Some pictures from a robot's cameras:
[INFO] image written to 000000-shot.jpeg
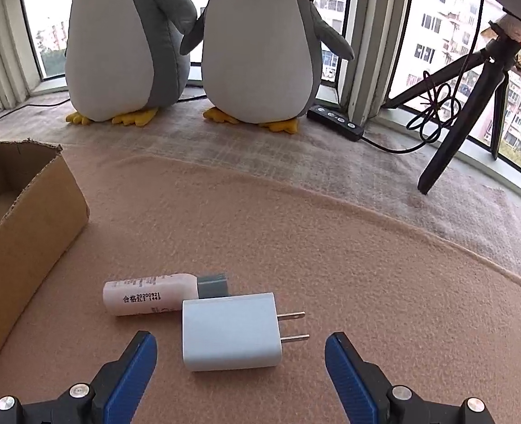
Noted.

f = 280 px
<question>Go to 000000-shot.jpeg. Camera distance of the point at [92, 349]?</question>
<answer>12.4 cm</answer>
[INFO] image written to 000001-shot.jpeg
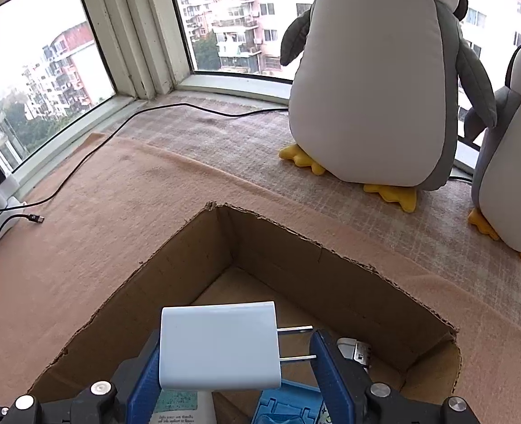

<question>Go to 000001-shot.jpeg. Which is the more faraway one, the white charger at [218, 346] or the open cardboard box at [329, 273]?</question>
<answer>The open cardboard box</answer>
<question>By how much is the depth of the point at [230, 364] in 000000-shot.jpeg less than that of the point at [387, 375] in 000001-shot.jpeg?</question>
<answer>2.5 cm</answer>
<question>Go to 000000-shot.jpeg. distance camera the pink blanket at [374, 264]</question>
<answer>17.8 cm</answer>
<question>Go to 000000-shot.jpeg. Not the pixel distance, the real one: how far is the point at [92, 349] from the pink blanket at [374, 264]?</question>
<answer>18.9 cm</answer>
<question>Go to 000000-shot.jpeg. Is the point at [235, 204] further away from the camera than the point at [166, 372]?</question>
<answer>Yes</answer>
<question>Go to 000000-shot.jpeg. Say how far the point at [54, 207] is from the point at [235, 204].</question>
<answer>13.0 cm</answer>
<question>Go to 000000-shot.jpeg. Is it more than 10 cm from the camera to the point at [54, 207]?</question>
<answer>Yes</answer>
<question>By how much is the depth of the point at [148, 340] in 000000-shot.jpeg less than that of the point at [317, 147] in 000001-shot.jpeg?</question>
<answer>17.1 cm</answer>
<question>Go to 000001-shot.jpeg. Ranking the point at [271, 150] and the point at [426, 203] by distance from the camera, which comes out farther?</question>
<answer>The point at [271, 150]</answer>
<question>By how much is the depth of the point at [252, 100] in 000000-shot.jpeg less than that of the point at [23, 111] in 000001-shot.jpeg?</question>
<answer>7.3 cm</answer>
